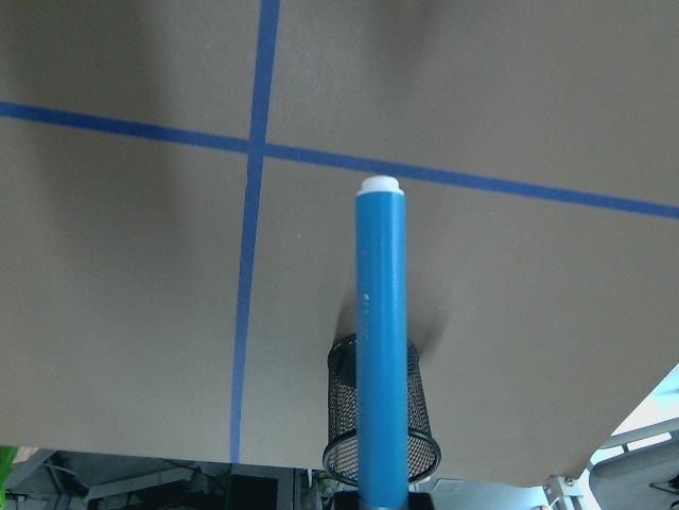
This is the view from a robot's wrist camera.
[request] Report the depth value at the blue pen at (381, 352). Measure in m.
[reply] 0.130 m.
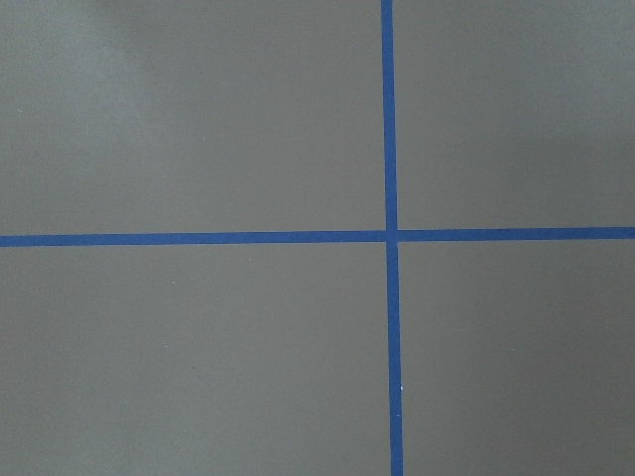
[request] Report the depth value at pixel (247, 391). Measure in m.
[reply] 0.392 m.
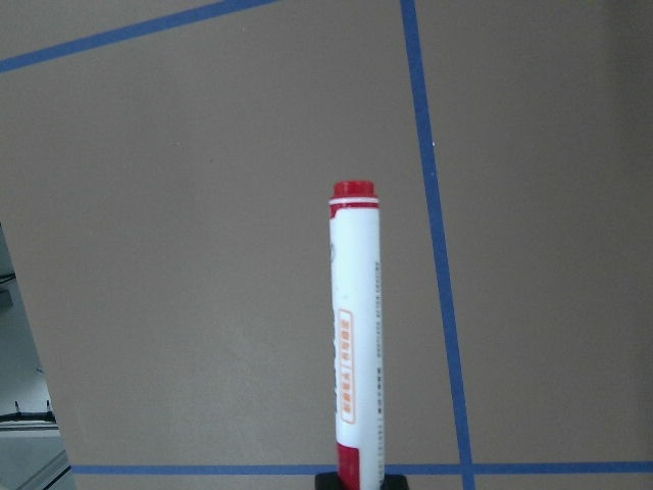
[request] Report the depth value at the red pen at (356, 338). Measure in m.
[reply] 0.129 m.
